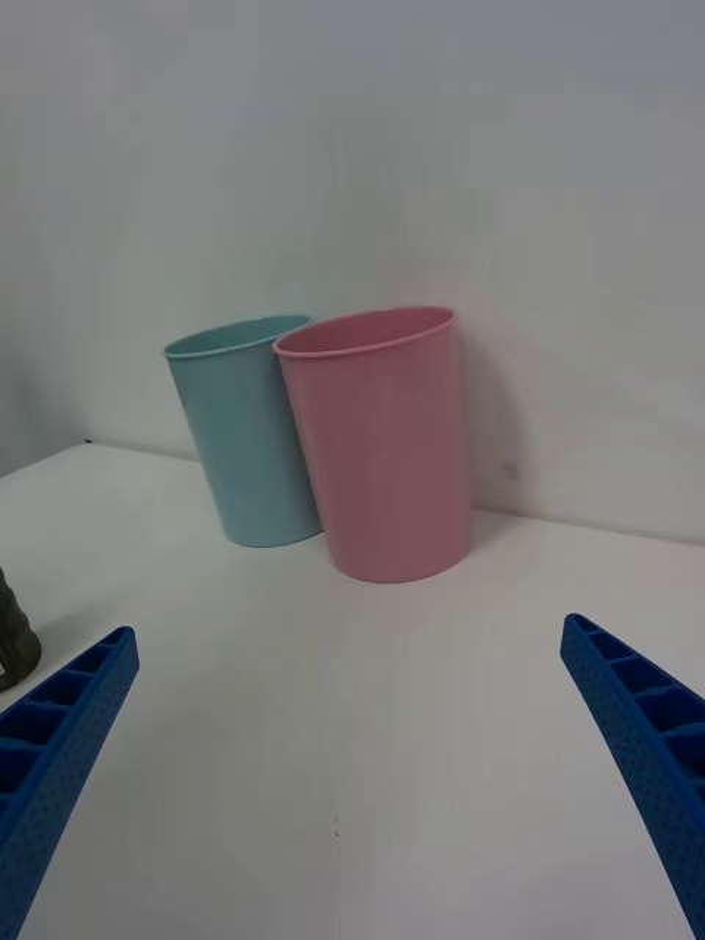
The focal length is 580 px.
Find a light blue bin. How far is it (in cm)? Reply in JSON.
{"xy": [234, 397], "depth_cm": 55.2}
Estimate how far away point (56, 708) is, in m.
0.116
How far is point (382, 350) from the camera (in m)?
0.434
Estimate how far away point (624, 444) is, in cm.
50.4
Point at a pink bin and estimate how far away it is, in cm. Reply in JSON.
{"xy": [378, 419], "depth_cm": 46.0}
